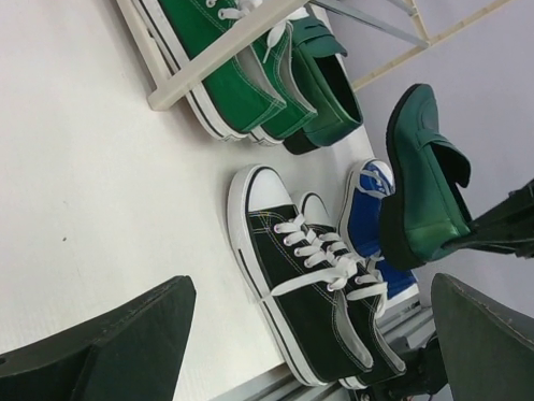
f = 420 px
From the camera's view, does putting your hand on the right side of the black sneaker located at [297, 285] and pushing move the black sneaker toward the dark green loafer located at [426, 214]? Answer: no
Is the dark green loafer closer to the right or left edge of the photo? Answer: right
